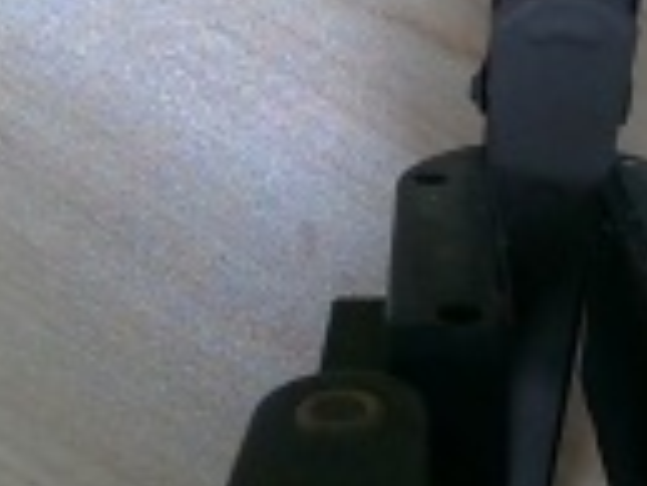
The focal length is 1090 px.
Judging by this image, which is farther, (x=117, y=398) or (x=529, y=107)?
(x=117, y=398)

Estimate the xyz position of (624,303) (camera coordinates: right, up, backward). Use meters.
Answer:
(0.023, -0.005, -0.082)

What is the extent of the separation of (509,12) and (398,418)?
3.4cm

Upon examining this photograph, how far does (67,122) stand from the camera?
121 mm

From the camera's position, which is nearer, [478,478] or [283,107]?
[478,478]

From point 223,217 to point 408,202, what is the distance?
0.123 feet

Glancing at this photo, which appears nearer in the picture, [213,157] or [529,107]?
[529,107]

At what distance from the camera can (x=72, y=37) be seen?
0.388 ft

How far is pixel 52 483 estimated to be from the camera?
0.136 metres

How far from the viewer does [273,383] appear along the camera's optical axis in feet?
0.418

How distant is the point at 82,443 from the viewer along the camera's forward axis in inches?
5.25

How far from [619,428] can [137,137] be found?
0.204 ft

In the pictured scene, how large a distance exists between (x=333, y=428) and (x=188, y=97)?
2.25 inches

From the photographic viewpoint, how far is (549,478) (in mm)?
98

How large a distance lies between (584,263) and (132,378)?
6.0 centimetres

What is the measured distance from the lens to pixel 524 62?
8.4cm

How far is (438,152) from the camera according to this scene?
0.380 feet

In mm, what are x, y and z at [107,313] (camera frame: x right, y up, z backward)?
(-24, -8, -128)

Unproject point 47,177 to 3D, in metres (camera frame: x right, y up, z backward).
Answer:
(-0.030, 0.007, -0.124)

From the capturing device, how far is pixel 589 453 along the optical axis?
0.118m

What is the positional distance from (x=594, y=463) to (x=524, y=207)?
0.043 meters
